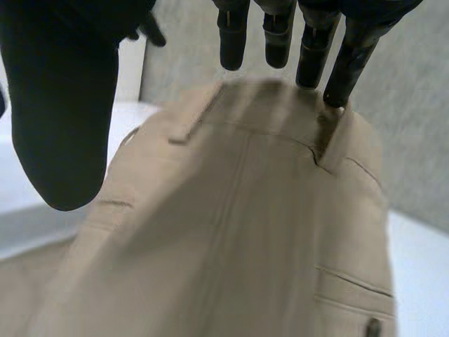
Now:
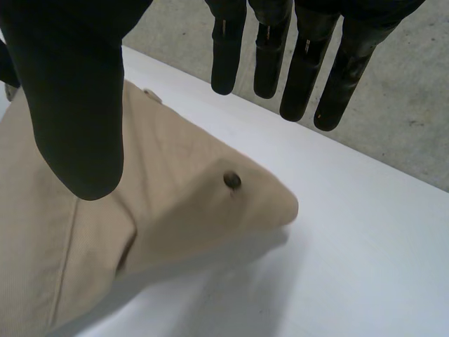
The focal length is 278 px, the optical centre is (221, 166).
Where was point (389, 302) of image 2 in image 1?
out of view
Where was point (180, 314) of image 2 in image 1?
out of view
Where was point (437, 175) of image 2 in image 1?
out of view
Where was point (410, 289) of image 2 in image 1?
out of view
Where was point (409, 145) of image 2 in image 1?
out of view
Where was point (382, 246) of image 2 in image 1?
out of view
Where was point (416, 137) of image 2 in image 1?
out of view
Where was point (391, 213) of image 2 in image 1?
out of view
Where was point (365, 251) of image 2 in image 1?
out of view
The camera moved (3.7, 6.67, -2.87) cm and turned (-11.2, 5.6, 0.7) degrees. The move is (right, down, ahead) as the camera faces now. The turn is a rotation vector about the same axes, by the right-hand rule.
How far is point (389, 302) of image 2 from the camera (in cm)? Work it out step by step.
In image 1: out of view, so can't triangulate
Estimated depth ≈ 27.1 cm
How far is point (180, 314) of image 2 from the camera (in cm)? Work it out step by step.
In image 1: out of view, so can't triangulate
Estimated depth ≈ 20.4 cm
